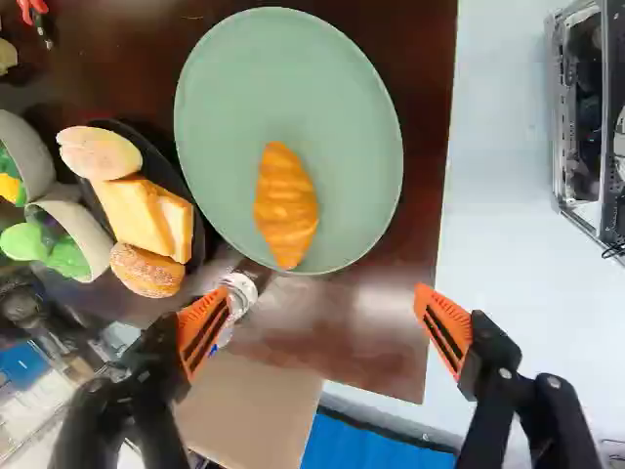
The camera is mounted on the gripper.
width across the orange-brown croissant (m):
0.066
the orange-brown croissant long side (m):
0.138
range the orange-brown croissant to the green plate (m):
0.108
